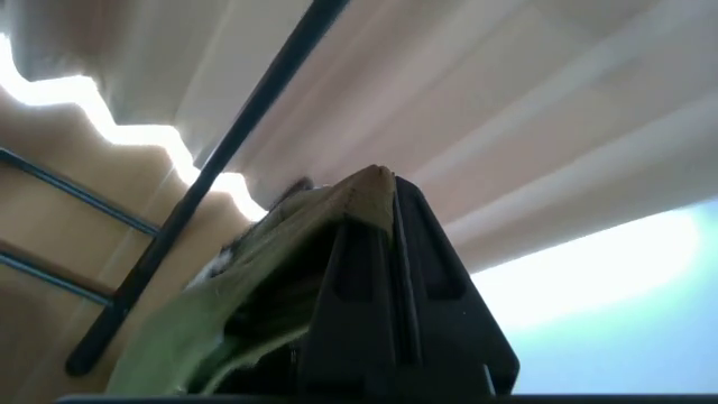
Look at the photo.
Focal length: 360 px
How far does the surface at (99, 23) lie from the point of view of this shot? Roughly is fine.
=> 67 cm from the camera.
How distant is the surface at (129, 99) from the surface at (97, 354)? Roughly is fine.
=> About 52 cm.
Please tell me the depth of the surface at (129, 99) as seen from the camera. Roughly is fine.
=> Around 80 cm.
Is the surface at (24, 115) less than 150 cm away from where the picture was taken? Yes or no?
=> yes
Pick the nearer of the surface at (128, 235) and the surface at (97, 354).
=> That would be the surface at (97, 354).
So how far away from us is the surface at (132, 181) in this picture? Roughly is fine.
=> Maybe 77 cm.
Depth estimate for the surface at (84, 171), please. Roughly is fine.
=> About 72 cm from the camera.
